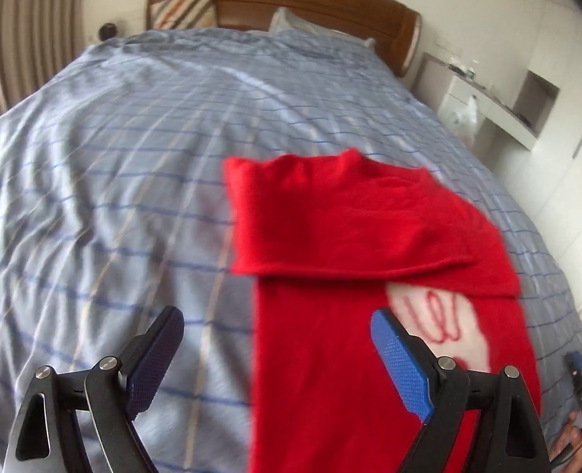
Operator: Which one is less deep in the scene, the blue striped bed cover at (91, 211) or the red sweater at (321, 357)?
Robot: Going with the red sweater.
Operator: Estimate how far from the lens the surface at (183, 349) is.
Robot: It's about 14.7 centimeters away.
Operator: Of the surface at (289, 314) and the surface at (288, 65), which has the smaller depth?
Robot: Should be the surface at (289, 314).
Operator: Would you say the surface at (350, 383) sits under 30 centimeters away from the camera?
Robot: Yes.
Operator: So how far away from us is the surface at (99, 228) in this picture?
Robot: I'd say 18.9 centimeters.
Operator: Depth to the surface at (225, 225), please.
Robot: 22.9 centimeters or so.
